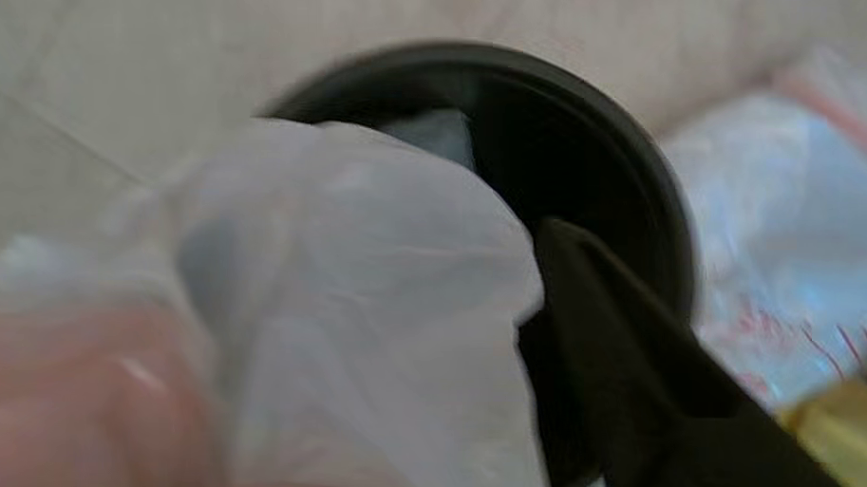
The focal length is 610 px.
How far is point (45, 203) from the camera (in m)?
0.54
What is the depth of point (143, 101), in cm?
51.7
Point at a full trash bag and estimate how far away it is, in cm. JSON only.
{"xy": [806, 219], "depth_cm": 42.9}
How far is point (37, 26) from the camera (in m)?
0.50
